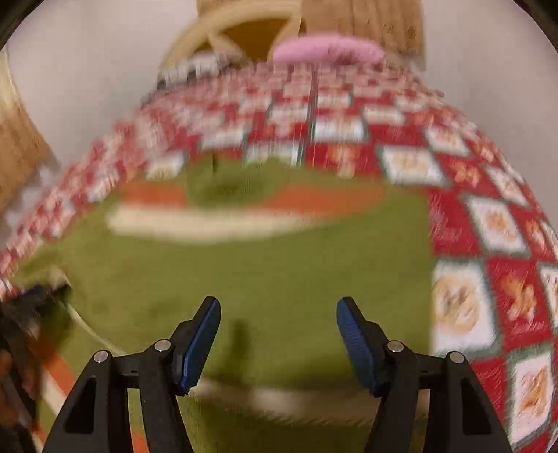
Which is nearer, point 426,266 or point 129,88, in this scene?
point 426,266

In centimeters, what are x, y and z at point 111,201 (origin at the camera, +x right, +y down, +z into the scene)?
(-25.7, -4.4, 27.7)

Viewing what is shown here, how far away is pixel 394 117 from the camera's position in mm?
362

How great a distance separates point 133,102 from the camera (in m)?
1.59

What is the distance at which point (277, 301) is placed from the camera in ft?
0.49

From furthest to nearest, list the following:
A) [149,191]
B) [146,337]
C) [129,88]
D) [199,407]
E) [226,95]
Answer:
[129,88]
[226,95]
[149,191]
[146,337]
[199,407]

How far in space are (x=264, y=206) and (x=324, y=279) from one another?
99 mm

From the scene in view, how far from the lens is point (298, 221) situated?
0.20 m

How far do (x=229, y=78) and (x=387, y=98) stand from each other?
2.530ft

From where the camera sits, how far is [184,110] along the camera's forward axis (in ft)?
1.98

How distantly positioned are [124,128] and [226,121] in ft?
2.15

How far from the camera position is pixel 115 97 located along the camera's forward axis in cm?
150.8

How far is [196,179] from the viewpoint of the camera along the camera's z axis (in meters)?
0.27

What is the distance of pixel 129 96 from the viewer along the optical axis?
1.53 m

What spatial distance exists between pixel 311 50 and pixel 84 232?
42.46 inches

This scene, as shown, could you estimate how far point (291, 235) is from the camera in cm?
18.9

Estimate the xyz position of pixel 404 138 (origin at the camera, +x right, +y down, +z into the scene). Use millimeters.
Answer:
(196, -141, 297)

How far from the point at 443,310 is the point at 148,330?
0.23 m

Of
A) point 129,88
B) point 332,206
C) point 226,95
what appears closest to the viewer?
point 332,206

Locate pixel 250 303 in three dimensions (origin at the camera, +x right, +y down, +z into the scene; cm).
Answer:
(-2.0, 5.4, 15.0)

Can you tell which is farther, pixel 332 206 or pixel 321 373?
pixel 332 206

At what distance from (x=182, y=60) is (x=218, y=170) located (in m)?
1.73

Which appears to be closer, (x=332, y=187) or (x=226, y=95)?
(x=332, y=187)
